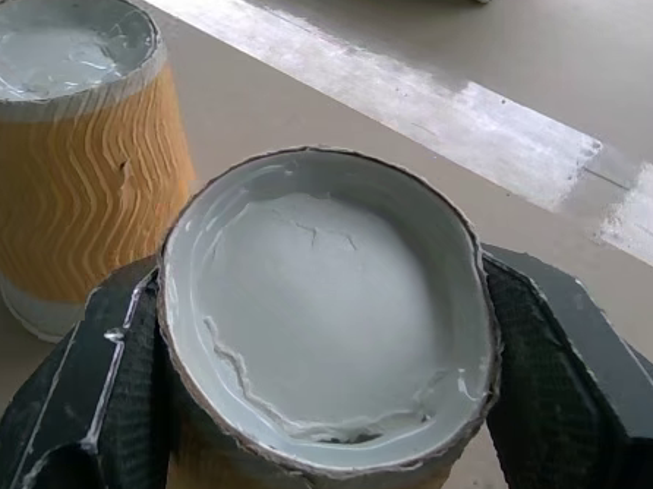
Need the closer of the surface at [561, 117] and the surface at [268, 303] to the camera.
the surface at [268, 303]

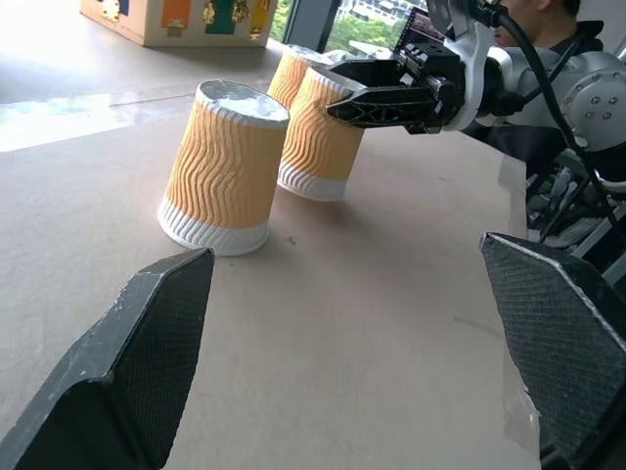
Need the closer of the surface at [313, 194] and the surface at [160, 43] to the camera.
the surface at [313, 194]

